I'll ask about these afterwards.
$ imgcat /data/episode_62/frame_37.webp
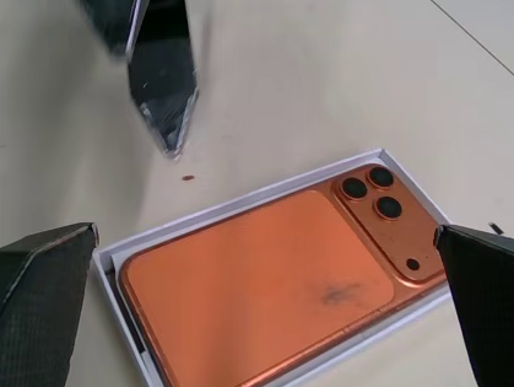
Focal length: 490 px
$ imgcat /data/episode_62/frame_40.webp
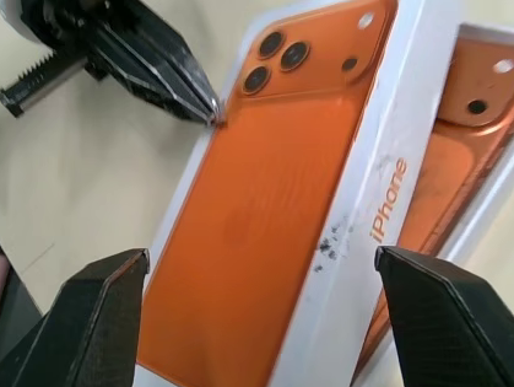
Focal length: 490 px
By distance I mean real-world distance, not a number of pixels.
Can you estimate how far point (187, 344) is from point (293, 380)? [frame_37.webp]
2.0 inches

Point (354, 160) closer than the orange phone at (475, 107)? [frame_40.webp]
Yes.

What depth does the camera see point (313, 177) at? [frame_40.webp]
It's about 6.4 inches away.

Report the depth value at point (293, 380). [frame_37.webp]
Its depth is about 8.3 inches.

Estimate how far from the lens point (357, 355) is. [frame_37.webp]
Somewhere near 8.9 inches.

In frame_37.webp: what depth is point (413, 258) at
It's roughly 10.0 inches from the lens.

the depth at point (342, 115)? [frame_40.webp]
6.6 inches from the camera.

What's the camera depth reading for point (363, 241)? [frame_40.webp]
Point (363, 241) sits about 5.8 inches away.

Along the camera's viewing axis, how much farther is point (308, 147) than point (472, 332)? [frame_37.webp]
8.9 inches more distance.

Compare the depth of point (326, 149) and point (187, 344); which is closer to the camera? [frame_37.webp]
Point (187, 344), by the look of it.

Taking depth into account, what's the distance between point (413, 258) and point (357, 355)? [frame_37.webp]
About 2.4 inches, straight-line.

